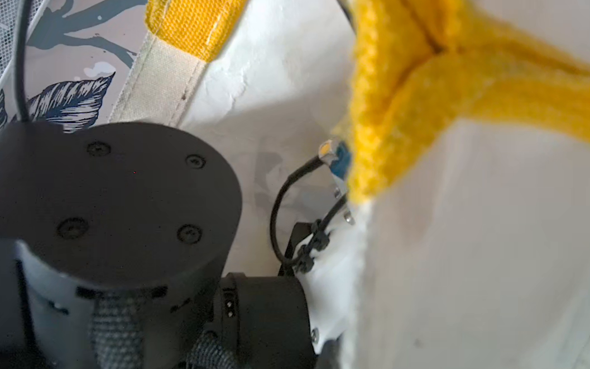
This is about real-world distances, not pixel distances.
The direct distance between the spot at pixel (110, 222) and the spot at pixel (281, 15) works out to 4.6 inches.
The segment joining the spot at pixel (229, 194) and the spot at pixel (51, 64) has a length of 27.3 inches.
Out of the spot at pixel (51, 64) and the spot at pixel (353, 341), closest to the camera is the spot at pixel (353, 341).
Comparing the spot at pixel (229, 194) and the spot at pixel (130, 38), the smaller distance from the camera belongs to the spot at pixel (229, 194).
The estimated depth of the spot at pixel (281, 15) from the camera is 6.7 inches.
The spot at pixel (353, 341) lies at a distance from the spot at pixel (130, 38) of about 29.0 inches.
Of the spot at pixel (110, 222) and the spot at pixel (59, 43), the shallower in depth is the spot at pixel (110, 222).
